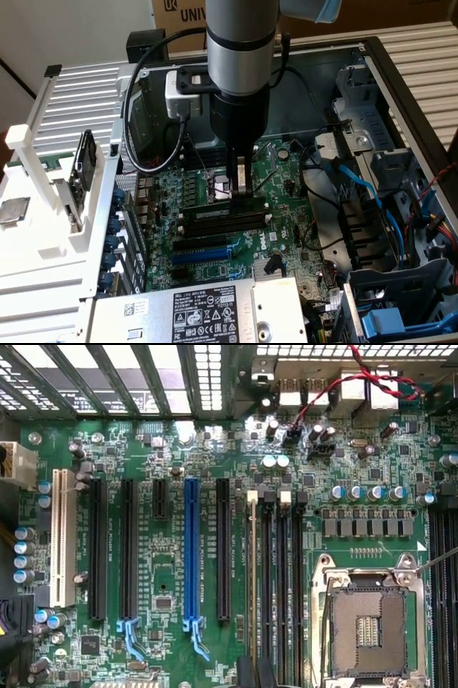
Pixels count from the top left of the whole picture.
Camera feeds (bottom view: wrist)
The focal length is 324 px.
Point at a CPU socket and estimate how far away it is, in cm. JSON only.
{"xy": [367, 629], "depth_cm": 21.4}
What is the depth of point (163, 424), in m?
0.219
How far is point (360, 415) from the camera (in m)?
0.207
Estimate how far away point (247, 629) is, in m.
0.214
